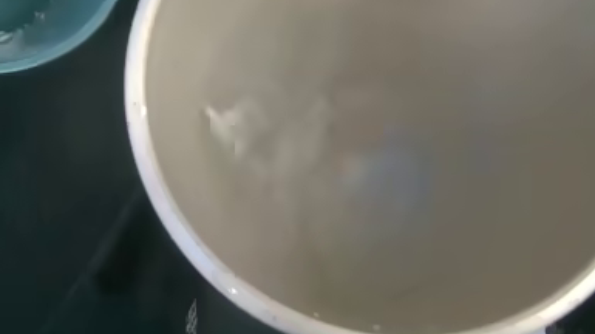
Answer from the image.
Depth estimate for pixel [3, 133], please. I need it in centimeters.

About 21.9 cm.

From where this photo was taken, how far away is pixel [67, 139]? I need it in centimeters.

About 23.4 cm.

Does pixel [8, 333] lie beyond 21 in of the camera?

No.

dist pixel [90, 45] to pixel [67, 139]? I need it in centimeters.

About 4.4 cm.

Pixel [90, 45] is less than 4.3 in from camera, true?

No.

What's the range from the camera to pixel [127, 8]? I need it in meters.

About 0.235 m.

